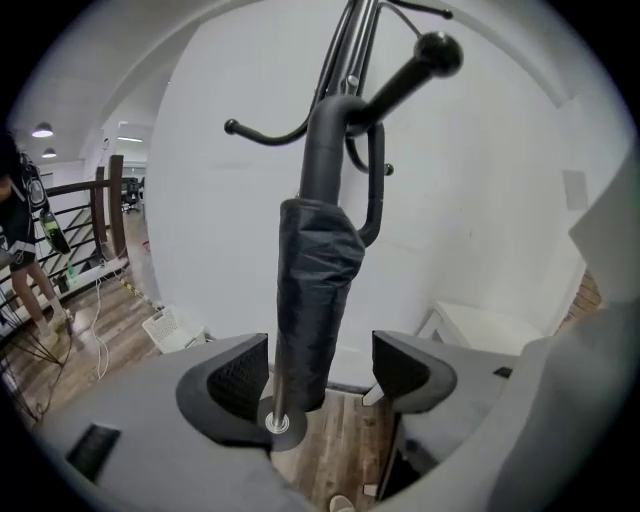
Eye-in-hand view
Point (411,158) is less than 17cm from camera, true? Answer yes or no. no
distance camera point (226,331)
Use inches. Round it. 28in
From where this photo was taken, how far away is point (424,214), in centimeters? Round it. 42cm
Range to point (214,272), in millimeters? 604mm
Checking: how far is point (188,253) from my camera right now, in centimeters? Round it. 60cm
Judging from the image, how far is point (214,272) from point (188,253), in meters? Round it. 0.19m
